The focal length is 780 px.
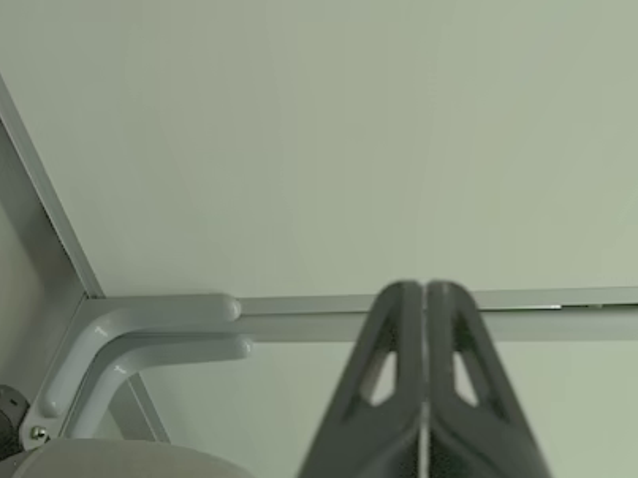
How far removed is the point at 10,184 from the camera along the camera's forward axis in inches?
35.45

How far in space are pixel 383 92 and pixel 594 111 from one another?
19.6 centimetres

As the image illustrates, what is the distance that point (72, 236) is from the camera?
88.3 cm

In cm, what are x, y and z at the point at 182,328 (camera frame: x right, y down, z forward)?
(-15.9, 10.7, 94.7)

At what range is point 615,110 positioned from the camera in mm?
698

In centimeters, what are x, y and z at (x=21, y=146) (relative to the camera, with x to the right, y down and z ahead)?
(-29.3, -9.2, 80.8)

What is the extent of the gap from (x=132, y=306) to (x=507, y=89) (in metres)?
0.501

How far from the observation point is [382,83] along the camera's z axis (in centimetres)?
71.3

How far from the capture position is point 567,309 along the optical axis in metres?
0.887

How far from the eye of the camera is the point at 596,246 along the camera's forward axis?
0.805m

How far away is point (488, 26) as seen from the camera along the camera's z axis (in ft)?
2.179

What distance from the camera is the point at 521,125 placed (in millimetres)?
723

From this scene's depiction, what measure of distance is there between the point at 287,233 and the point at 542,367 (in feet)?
1.179

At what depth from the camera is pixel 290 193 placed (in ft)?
2.652

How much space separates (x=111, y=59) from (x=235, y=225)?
0.696 ft

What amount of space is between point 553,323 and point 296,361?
319 mm

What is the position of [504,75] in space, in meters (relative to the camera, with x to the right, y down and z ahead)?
(0.169, -0.148, 0.692)
